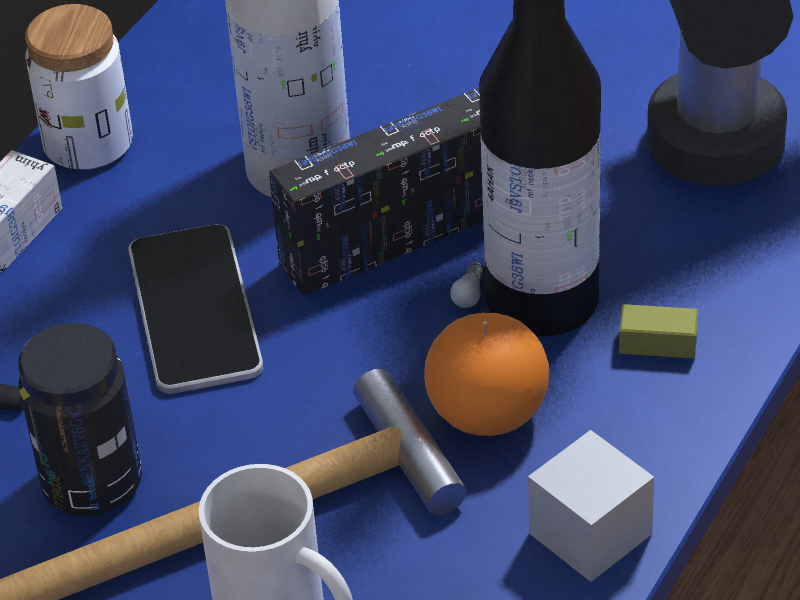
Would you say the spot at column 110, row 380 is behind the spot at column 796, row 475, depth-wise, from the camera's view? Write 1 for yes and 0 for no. 0
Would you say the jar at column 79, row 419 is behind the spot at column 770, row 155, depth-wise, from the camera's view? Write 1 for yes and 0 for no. 0
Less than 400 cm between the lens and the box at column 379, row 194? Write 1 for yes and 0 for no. 1
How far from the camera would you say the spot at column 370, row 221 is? Close to 172 cm.
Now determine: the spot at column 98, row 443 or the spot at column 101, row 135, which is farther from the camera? I'd go with the spot at column 101, row 135.
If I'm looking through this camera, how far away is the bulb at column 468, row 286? Maybe 170 cm.
